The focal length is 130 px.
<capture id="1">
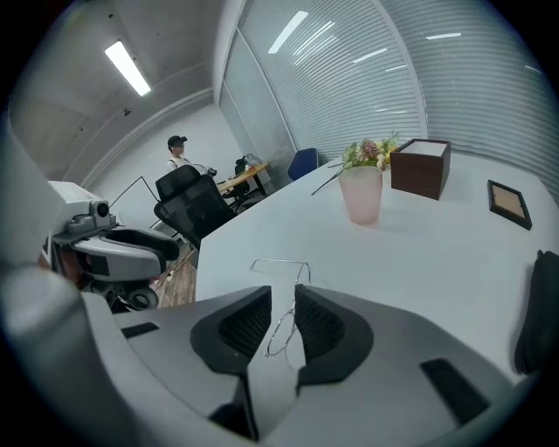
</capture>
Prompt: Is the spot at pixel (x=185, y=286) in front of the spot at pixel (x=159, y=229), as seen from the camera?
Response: Yes

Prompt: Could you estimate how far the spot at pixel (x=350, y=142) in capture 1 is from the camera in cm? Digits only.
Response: 70.5

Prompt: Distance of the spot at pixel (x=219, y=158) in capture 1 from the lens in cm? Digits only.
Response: 243.4

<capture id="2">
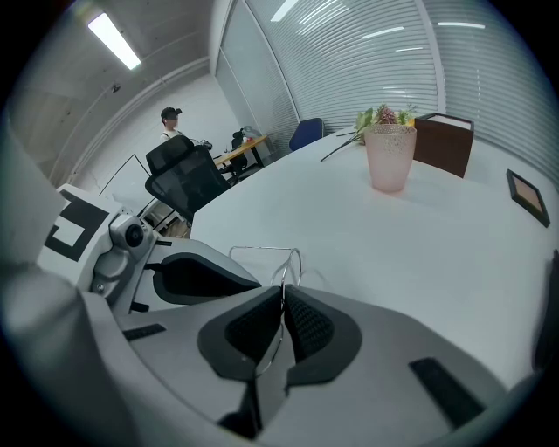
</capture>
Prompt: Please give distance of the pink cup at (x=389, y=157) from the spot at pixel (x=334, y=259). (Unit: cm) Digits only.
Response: 15.6

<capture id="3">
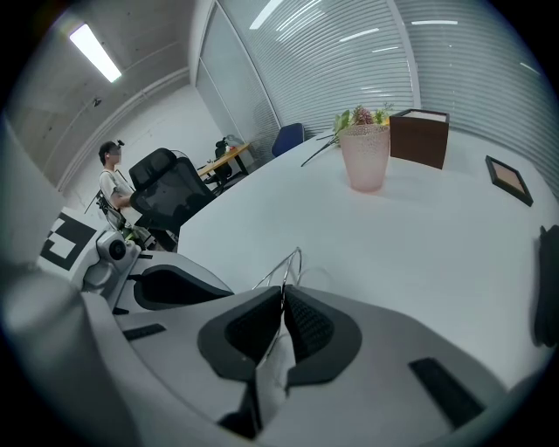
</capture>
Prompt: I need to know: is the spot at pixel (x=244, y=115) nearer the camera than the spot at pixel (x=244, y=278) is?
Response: No

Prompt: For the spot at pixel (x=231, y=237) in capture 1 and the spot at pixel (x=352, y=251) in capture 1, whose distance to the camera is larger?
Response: spot at pixel (x=231, y=237) in capture 1

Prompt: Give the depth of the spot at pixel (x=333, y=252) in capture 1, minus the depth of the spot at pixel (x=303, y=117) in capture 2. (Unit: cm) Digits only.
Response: -72.2

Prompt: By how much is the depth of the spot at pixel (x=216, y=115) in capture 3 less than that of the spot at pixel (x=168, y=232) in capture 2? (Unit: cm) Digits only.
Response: 60.9

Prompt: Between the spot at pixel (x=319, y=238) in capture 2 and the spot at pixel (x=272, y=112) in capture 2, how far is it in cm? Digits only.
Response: 164.8

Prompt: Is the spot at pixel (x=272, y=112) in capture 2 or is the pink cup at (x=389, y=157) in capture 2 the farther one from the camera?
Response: spot at pixel (x=272, y=112) in capture 2

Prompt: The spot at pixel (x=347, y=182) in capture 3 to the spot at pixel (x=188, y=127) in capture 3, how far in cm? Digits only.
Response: 302.1

